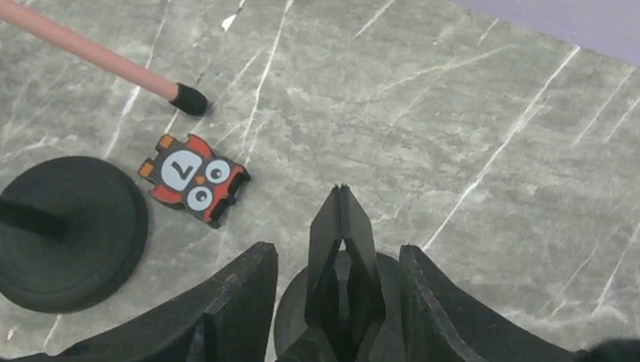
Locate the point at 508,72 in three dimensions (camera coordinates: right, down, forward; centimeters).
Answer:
(15.1, -8.7, 39.9)

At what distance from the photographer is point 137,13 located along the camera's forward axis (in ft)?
1.463

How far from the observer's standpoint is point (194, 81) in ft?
1.378

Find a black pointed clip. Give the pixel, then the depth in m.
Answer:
(339, 233), 0.116 m

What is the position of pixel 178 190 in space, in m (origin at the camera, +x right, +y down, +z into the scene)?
(-0.100, 0.007, 0.371)

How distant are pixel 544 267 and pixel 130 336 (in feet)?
1.082

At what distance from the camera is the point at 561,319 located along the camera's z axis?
1.105 ft

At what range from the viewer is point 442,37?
1.359ft

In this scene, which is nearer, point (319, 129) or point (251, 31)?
point (319, 129)

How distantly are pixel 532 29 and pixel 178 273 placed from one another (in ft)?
1.106

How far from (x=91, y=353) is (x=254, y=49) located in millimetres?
379

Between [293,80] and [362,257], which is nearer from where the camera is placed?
[362,257]

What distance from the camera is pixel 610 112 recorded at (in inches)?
15.00

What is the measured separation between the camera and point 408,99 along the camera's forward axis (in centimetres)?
39.9

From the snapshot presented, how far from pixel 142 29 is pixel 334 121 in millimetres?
184

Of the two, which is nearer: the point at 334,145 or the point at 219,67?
the point at 334,145

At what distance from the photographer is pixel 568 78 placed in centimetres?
39.3

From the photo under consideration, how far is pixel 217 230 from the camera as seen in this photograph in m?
0.378

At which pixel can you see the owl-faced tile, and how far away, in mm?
(195, 180), 372 mm
